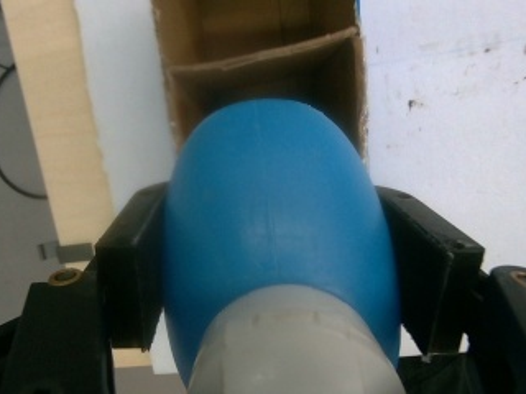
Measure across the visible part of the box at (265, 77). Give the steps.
Actual size ≈ 9.9 cm
Edge pixels: (165, 77), (364, 77)
Size in the image = 364 - 165 = 199 px
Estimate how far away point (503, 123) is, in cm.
32.1
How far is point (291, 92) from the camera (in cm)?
32.8
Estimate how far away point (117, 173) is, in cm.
37.3
